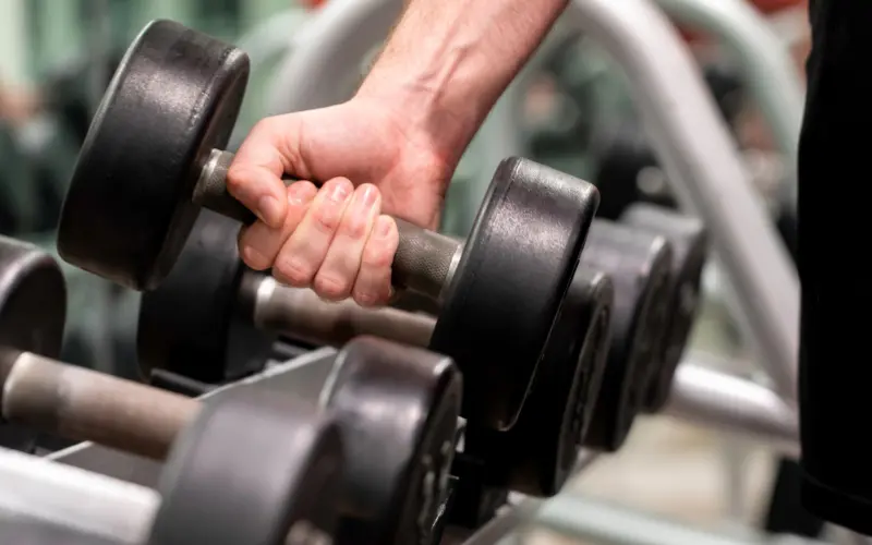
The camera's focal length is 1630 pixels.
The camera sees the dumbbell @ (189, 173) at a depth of 33 in.
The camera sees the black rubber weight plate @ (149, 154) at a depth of 32 in.
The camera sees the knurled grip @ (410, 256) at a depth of 34 in.
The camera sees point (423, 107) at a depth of 38 in.
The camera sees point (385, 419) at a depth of 29 in.
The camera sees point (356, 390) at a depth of 29 in.
